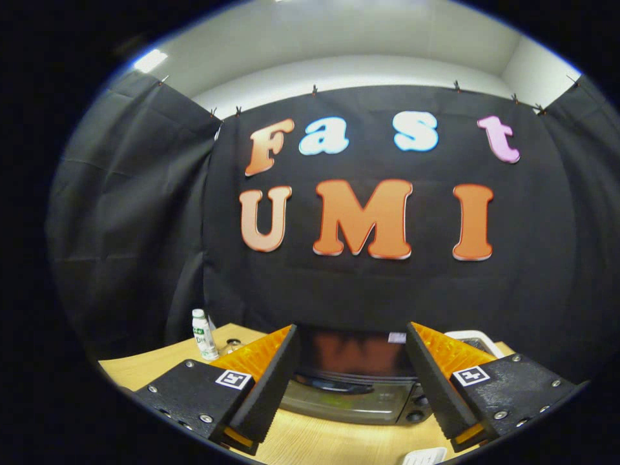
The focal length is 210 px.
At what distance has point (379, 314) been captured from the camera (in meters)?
0.61

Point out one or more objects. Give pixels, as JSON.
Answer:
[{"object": "toaster oven", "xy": [343, 400]}]

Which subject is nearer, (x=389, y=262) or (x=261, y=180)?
(x=389, y=262)

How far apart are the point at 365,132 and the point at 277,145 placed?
39.4cm

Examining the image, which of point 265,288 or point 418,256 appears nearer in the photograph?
point 418,256

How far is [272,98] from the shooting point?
101.8 centimetres

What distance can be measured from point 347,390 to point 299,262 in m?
0.52

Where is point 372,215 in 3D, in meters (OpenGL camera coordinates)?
(0.203, 0.066, -0.666)

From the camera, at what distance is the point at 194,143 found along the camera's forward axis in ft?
3.17

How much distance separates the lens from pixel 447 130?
1.956 feet

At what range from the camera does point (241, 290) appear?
866mm

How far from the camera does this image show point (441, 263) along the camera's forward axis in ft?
1.83

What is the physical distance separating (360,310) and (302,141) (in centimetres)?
79.5

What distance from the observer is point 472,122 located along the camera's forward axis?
0.55 m

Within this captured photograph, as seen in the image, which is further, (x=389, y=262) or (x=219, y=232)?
(x=219, y=232)

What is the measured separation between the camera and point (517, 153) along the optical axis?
462 mm

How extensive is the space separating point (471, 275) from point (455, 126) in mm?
655

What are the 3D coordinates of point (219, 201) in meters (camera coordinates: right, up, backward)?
(-0.457, 0.178, -0.978)
